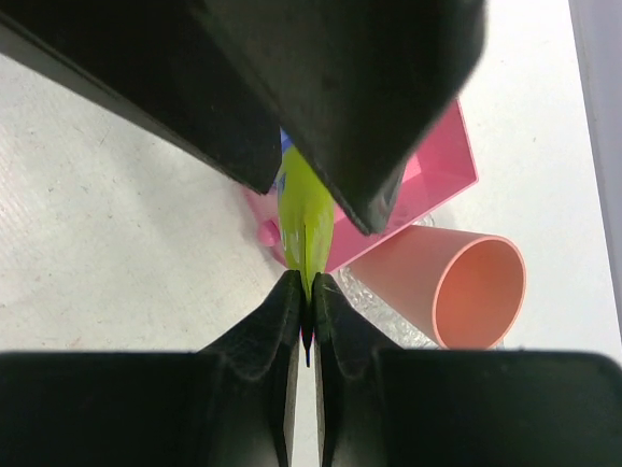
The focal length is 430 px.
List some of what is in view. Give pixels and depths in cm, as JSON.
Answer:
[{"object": "salmon-orange plastic cup", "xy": [478, 287], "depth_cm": 33.2}, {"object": "bright pink open plastic box", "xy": [435, 177], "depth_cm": 37.6}]

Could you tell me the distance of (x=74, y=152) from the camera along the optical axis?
0.913ft

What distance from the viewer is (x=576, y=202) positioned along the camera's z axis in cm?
52.0

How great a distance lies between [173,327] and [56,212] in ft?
0.391

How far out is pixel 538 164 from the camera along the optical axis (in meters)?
0.475

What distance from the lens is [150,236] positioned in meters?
0.310

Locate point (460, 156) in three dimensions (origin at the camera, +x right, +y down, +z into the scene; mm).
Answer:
(122, -63, 344)

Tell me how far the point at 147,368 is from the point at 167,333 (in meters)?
0.322

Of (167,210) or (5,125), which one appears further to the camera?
(167,210)

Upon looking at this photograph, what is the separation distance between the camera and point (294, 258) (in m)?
0.140

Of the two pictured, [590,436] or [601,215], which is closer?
[590,436]

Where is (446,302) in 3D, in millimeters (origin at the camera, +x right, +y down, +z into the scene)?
(111, 57, 346)

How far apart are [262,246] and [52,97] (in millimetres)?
179

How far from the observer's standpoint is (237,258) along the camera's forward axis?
0.343 metres

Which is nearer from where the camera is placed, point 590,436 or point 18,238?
point 590,436

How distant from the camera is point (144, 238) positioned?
12.17 inches

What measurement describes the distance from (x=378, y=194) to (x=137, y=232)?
0.886 feet

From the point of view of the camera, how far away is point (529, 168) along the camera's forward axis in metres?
0.471
